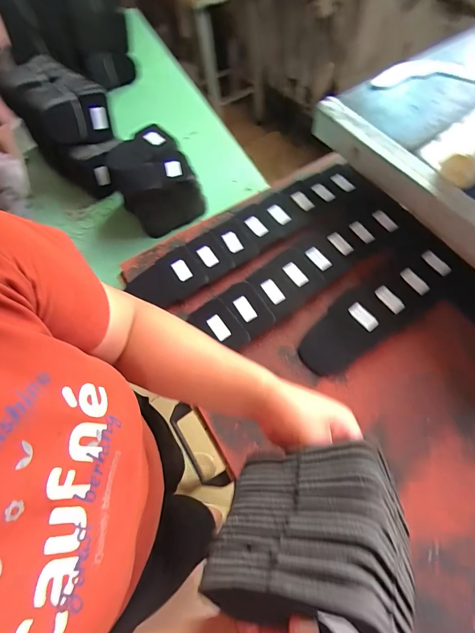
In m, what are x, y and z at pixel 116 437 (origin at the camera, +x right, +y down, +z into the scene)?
(-0.100, 0.100, 0.281)

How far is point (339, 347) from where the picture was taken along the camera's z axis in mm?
520

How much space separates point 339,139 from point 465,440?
50.2 centimetres

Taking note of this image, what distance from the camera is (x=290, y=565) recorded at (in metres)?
0.223

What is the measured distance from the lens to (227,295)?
1.873ft

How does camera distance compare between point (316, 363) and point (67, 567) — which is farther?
point (316, 363)

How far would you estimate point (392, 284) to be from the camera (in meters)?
0.553

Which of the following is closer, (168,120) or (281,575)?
(281,575)

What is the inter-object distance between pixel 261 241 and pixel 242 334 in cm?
18.6

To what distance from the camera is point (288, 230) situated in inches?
24.49

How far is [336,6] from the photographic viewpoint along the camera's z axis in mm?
1345

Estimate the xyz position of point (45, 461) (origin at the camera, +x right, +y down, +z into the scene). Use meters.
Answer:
(-0.130, 0.098, 0.230)

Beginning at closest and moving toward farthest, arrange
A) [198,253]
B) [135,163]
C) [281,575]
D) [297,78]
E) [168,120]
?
[281,575], [198,253], [135,163], [168,120], [297,78]

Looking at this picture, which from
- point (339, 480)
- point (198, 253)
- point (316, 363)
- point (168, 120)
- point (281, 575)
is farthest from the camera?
point (168, 120)

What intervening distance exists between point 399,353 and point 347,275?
0.150 meters

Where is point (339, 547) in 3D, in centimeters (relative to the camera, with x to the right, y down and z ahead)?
(6.5, 14.7, 21.6)

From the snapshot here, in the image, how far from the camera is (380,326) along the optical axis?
20.68 inches

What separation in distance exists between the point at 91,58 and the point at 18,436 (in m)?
1.064

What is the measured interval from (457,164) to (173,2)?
1611 mm

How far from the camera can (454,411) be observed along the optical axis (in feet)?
1.577

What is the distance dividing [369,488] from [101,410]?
0.211 m

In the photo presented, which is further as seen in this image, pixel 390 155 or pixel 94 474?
pixel 390 155

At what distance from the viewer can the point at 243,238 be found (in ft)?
2.017
